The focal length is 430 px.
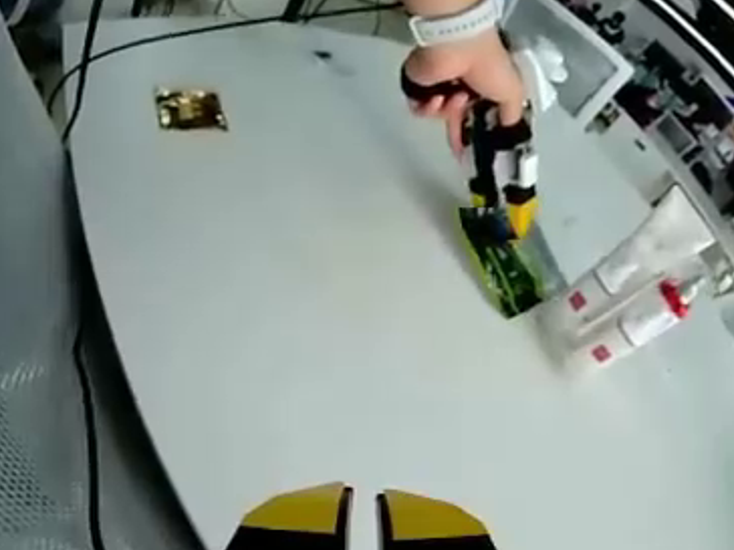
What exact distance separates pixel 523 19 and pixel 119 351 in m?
1.341

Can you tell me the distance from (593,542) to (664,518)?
15.3 centimetres

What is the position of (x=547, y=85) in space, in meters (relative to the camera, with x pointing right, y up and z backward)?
(0.161, 0.170, -0.330)

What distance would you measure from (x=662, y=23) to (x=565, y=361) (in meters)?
6.364

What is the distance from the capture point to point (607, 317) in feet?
1.074

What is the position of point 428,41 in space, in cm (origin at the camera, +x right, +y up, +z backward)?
(4.2, 16.0, -25.9)

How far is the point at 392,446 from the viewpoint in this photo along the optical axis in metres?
0.247

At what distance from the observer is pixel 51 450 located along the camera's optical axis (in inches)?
5.47

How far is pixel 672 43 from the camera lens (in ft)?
13.102

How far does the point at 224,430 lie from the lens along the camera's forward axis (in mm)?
208

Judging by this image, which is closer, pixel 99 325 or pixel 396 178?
pixel 99 325

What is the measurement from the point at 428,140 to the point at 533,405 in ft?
1.084

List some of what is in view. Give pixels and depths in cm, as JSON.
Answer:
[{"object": "white bench", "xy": [293, 313], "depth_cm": 27.1}]

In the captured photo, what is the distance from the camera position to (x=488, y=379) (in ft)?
1.037

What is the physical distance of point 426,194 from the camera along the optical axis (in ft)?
1.387

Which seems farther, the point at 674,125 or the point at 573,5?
the point at 573,5

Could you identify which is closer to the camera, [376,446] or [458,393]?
[376,446]

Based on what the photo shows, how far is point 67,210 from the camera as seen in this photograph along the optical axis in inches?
9.75
